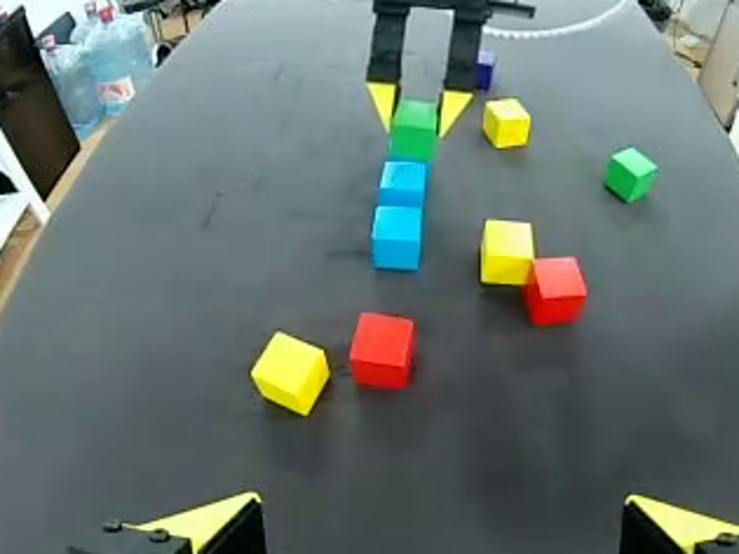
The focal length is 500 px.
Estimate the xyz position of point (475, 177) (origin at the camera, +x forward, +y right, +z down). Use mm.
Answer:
(389, 84, -82)

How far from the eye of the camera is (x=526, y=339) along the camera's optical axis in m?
0.29

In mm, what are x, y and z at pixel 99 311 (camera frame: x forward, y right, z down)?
(332, -204, 21)

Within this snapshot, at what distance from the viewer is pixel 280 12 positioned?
25.12 inches

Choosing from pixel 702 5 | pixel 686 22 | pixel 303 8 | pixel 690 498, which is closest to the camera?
pixel 690 498

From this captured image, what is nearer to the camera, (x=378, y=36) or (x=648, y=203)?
(x=378, y=36)

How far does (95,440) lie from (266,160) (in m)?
0.26

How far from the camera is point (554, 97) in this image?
46.5 centimetres

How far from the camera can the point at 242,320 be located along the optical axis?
318 millimetres

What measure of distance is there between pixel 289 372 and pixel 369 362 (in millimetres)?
43

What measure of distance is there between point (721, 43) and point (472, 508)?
233.9 centimetres

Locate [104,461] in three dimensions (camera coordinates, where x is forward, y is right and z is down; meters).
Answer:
(0.262, -0.170, 0.108)

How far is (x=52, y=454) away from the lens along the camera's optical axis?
264 millimetres

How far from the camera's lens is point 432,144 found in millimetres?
335

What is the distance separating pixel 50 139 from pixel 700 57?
3.09 metres

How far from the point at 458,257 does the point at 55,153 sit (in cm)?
198.1

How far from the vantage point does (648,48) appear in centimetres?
55.2

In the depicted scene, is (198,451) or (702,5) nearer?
(198,451)

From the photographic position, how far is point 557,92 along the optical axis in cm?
47.1

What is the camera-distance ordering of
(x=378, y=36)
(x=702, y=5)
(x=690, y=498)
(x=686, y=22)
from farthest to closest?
(x=686, y=22) > (x=702, y=5) > (x=378, y=36) > (x=690, y=498)

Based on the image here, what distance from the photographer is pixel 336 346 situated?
0.991 feet

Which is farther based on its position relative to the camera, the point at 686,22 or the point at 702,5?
the point at 686,22

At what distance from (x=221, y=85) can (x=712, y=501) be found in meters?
0.59
